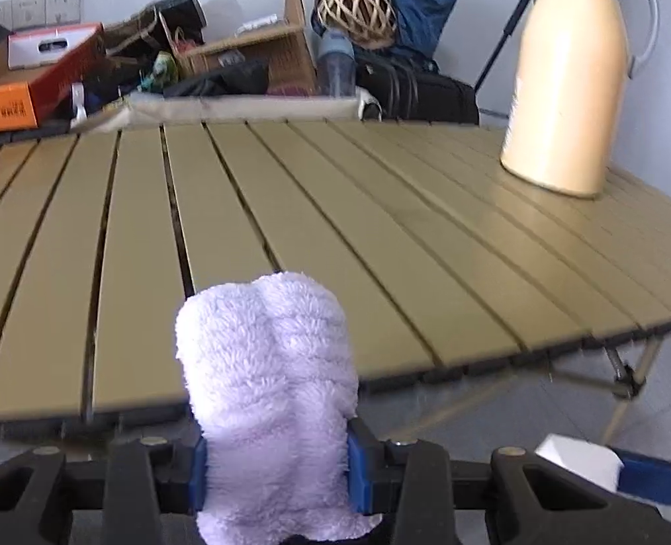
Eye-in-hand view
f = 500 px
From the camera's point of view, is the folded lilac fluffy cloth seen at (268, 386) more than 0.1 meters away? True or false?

true

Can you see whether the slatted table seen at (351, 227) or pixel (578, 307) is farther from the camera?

The slatted table seen at (351, 227) is further away.

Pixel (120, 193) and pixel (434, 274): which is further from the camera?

Pixel (120, 193) is further away.

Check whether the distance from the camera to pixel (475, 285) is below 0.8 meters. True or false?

true

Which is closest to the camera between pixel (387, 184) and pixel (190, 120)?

It looks like pixel (387, 184) is nearer.

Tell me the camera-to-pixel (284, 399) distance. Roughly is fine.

Looks like 0.13 meters.

